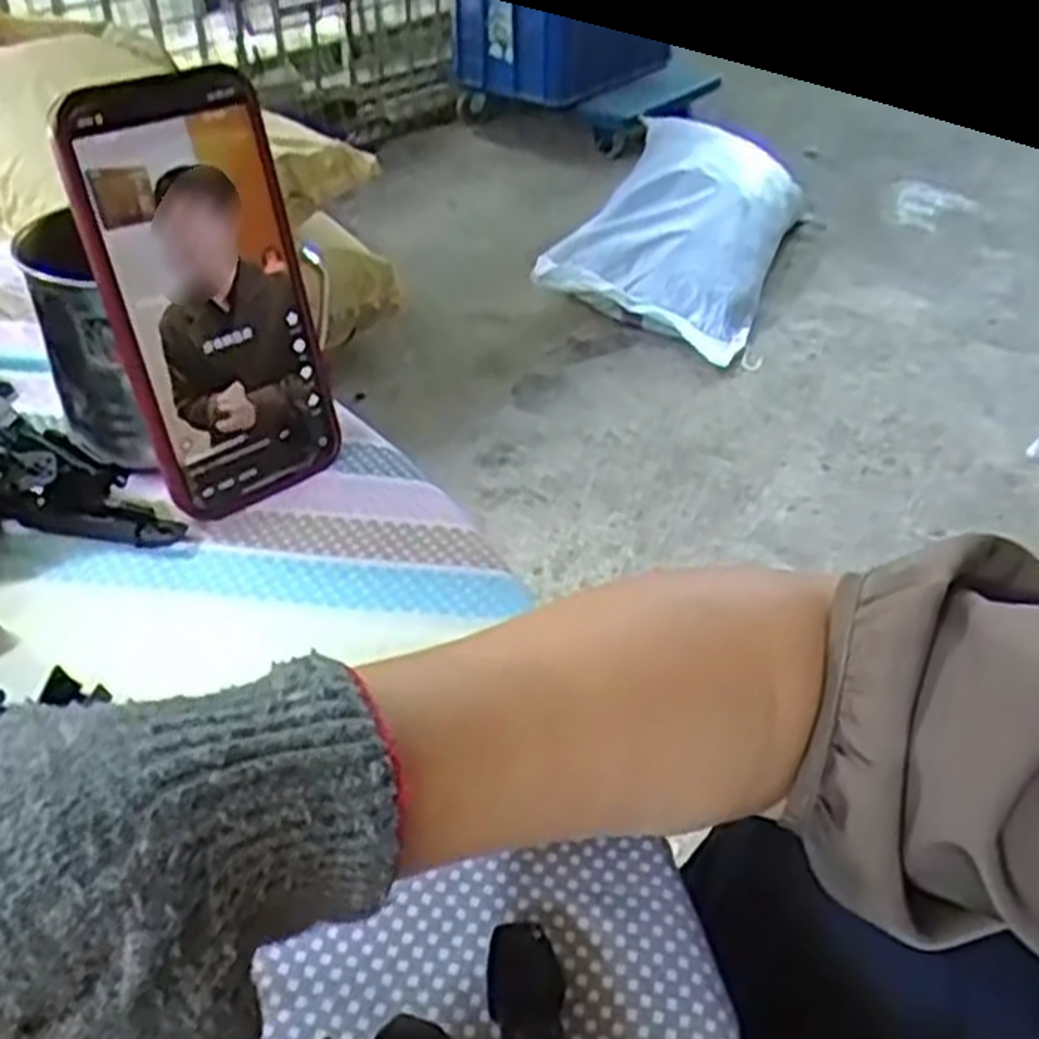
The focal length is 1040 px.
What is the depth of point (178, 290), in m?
0.389
